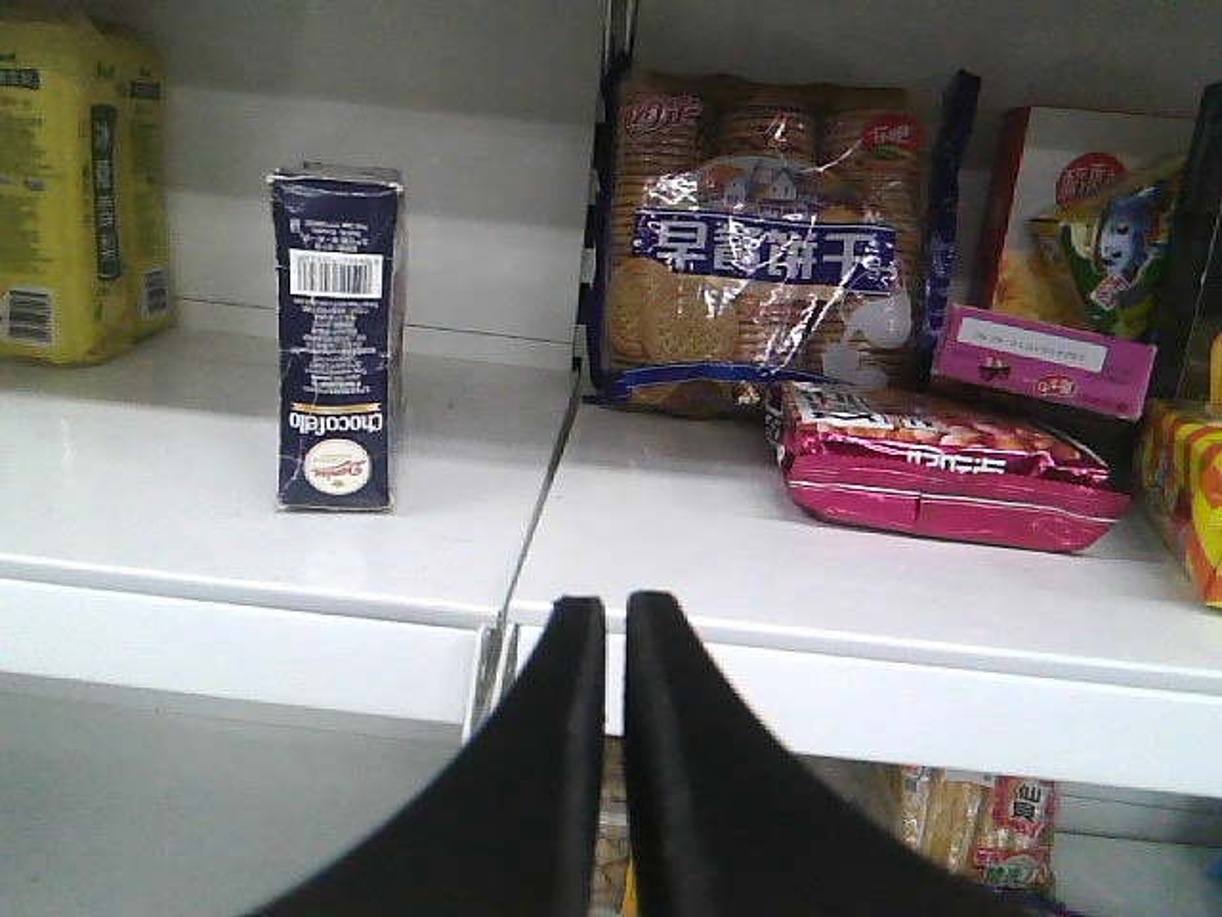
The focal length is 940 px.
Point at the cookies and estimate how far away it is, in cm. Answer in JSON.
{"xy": [338, 342], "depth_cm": 33.4}
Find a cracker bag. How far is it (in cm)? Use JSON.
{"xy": [766, 249], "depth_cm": 50.5}
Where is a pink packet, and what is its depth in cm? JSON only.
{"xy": [938, 469], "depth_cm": 35.8}
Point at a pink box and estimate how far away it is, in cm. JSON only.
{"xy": [1051, 354], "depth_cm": 41.2}
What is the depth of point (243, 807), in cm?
63.2
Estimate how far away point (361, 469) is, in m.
0.35
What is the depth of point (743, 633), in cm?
28.7
